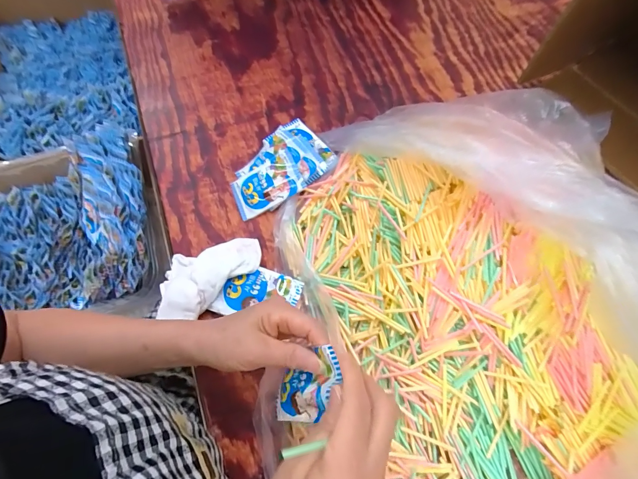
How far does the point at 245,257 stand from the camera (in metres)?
0.424

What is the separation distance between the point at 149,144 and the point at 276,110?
21.0 cm

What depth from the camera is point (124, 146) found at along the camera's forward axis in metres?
0.577

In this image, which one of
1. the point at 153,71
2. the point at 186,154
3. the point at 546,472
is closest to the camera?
the point at 546,472

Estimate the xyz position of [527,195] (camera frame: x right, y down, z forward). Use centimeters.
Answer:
(22.2, -4.7, 35.0)

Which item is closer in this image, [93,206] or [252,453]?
[252,453]

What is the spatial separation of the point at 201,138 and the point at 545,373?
560 mm

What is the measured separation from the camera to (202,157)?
1.702ft

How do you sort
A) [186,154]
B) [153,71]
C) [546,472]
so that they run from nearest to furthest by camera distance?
[546,472]
[186,154]
[153,71]

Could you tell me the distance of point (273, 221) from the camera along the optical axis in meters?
0.470

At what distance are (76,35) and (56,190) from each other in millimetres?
491

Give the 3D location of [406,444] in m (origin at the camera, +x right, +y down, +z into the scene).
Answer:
(0.096, 0.224, 0.360)

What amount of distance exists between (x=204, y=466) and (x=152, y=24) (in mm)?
722

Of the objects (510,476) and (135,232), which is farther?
(135,232)

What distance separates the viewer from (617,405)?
0.335 meters

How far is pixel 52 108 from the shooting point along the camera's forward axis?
0.661 m

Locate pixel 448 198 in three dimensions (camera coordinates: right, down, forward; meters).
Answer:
(0.162, -0.052, 0.412)

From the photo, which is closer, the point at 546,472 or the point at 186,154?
the point at 546,472

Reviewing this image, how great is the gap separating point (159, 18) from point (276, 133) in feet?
1.267

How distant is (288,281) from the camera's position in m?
0.423

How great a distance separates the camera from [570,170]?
33.4 cm

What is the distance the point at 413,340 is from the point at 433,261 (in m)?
0.097

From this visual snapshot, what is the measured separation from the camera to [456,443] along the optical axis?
357 mm
